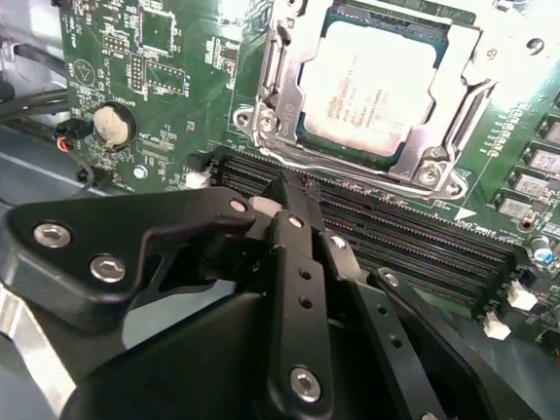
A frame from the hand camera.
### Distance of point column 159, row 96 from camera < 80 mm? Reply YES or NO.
NO.

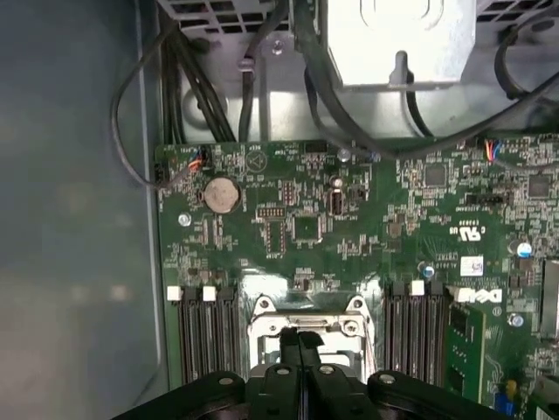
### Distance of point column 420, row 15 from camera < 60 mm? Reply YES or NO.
NO.

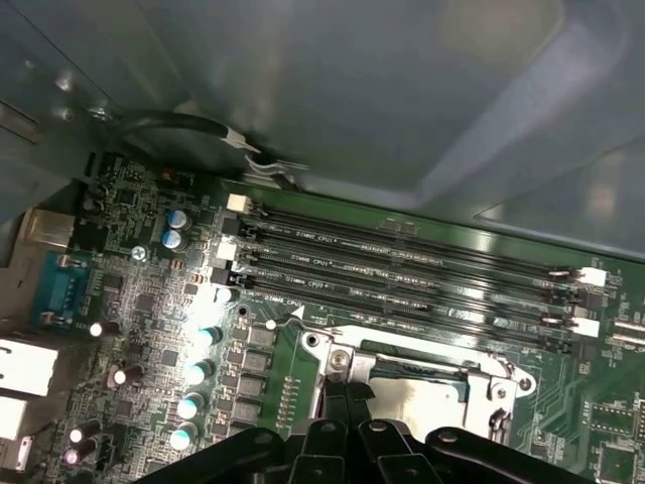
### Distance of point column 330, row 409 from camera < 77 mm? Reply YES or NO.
NO.

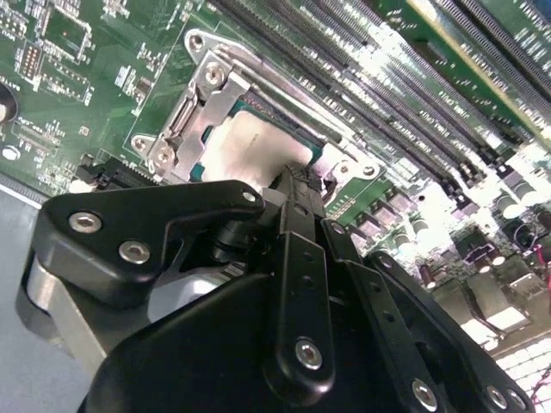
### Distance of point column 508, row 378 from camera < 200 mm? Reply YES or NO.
YES.

